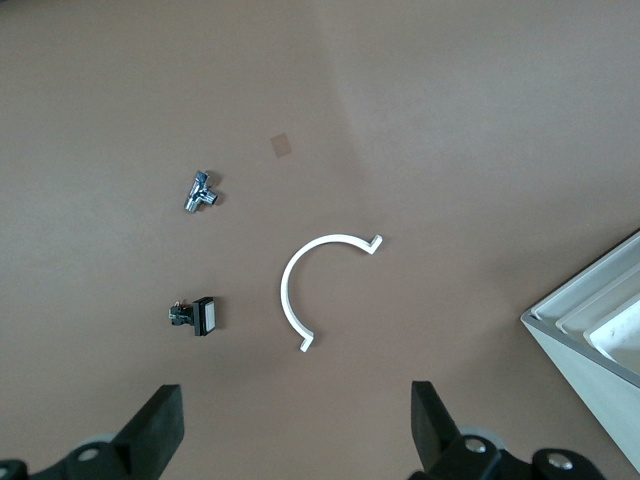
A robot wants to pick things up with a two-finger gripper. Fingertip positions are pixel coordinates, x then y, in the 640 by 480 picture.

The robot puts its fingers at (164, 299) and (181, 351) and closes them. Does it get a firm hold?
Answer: No

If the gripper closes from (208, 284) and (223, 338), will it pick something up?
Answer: No

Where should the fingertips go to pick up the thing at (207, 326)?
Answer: [[195, 342], [199, 284]]

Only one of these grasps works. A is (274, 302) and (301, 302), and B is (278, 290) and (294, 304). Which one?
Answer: A

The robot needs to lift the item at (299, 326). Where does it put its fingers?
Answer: [[275, 297], [296, 297]]

